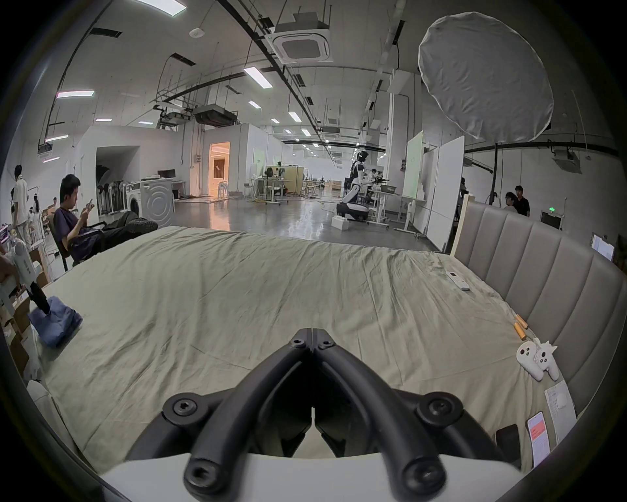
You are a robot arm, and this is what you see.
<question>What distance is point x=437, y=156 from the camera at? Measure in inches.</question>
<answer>It's about 103.8 in away.</answer>
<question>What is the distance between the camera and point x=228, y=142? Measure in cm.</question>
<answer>607.7 cm, roughly.</answer>
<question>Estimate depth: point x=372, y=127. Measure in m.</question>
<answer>I'd estimate 6.002 m.</answer>
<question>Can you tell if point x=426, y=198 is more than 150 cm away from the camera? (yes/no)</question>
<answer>Yes.</answer>
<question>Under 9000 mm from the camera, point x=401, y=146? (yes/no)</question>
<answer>Yes.</answer>
